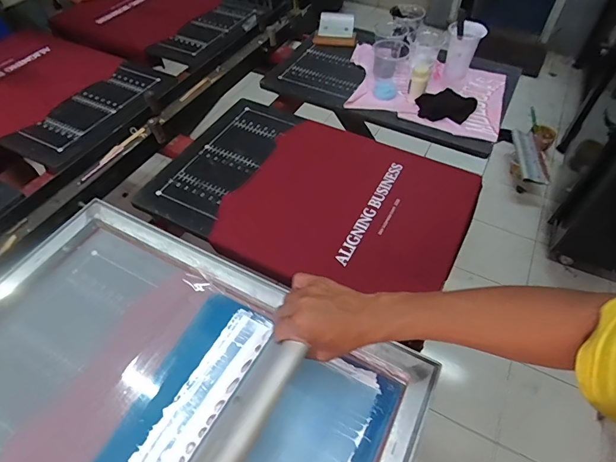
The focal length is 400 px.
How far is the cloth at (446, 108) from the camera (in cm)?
99.7
